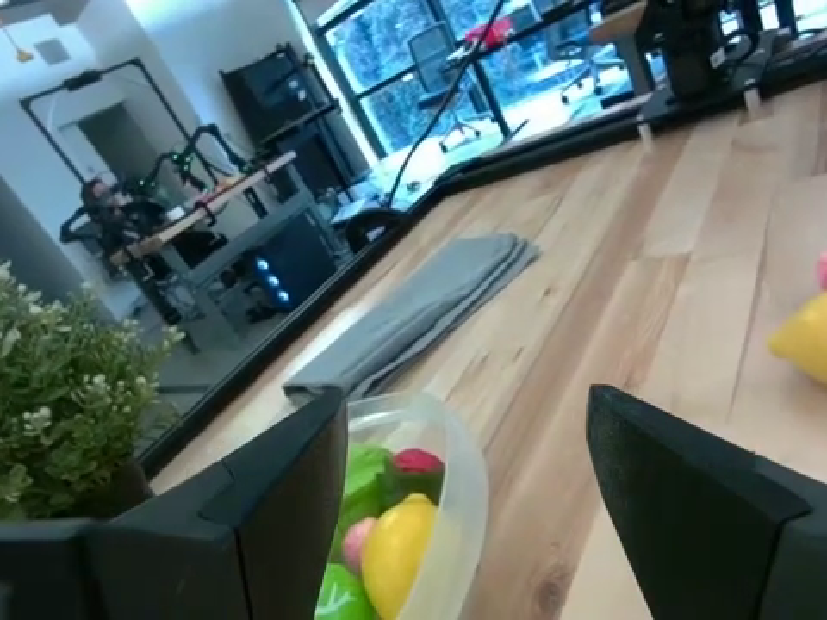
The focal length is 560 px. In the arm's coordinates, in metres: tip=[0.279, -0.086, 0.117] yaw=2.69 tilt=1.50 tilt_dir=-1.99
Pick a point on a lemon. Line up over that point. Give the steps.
Lemon: at (393, 553)
Where the gripper would land: below the image
Error right in the image ≈ -0.066 m
Error up in the image ≈ 0.072 m
Image right, in the arm's axes = (cos(yaw), sin(yaw)) = (cos(2.69), sin(2.69)) = (-0.900, 0.436)
Image up, in the arm's axes = (-sin(yaw), cos(yaw)) = (-0.436, -0.900)
Move = error right · image right + error up · image up = -0.066 · (-0.900, 0.436) + 0.072 · (-0.436, -0.900) = (0.028, -0.094) m
Target = tip + move = (0.279, -0.086) + (0.028, -0.094) = (0.307, -0.180) m
Distance to move = √(0.028² + (-0.094)²) = 0.098 m
Lined up to begin with (within 0.02 m)? 0.098 ≥ 0.02, so no
